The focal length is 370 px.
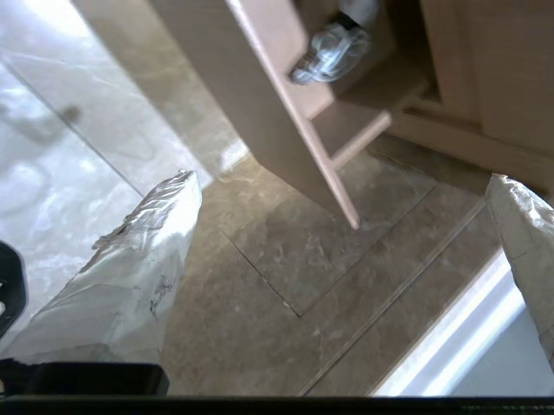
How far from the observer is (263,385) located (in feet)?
1.618

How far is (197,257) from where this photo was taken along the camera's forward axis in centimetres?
71.5

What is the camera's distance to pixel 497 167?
1.657 feet

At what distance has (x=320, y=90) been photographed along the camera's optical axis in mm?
613

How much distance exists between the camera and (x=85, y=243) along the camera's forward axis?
0.776 metres

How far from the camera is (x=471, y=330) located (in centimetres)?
43.6

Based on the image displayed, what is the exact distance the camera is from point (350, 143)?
55.8cm

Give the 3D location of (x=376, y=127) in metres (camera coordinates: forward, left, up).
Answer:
(0.564, -0.154, 0.124)

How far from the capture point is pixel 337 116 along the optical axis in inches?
23.84

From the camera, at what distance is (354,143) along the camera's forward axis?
0.558 m
